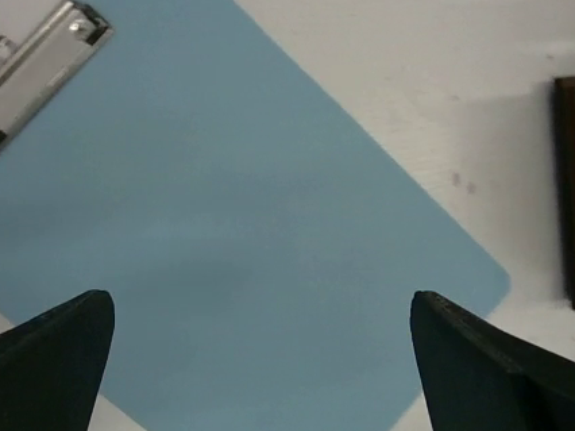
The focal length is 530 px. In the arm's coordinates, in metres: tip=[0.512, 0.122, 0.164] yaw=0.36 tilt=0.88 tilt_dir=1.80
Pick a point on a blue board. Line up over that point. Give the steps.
Blue board: at (193, 183)
Where the gripper would land: (230, 270)
Offset right in the picture ≈ -0.020 m
Offset up in the picture ≈ 0.049 m
Picture right, in the arm's axes = (cos(yaw), sin(yaw)) = (cos(0.36), sin(0.36)) = (0.936, 0.352)
Picture up, in the arm's axes = (-sin(yaw), cos(yaw)) = (-0.352, 0.936)
Move = offset right · picture right + offset up · picture up = -0.020 · (0.936, 0.352) + 0.049 · (-0.352, 0.936) = (-0.036, 0.039) m
New position = tip + move = (0.512, 0.122) + (-0.036, 0.039) = (0.476, 0.161) m
Length of the move = √((-0.036)² + 0.039²) = 0.053 m
Lined up before the move (within 0.02 m)? 0.053 ≥ 0.02, so no
